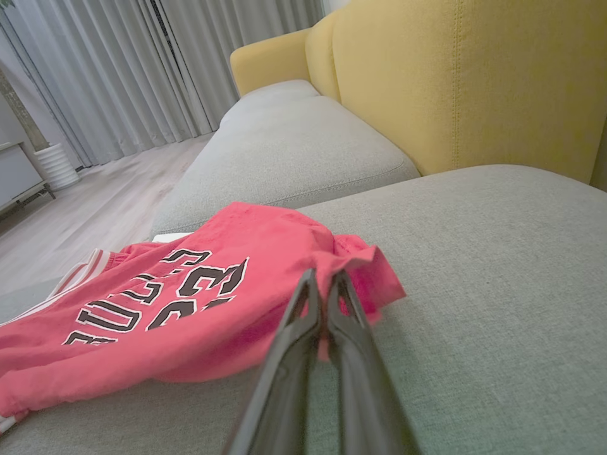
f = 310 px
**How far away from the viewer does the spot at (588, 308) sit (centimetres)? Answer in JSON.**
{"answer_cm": 19}

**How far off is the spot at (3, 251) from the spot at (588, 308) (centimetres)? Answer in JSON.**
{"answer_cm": 258}

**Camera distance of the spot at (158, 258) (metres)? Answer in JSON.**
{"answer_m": 0.36}

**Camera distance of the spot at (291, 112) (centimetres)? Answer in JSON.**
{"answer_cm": 118}

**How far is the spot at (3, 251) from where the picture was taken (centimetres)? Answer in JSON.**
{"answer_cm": 186}

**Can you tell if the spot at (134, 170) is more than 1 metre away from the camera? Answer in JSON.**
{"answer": true}

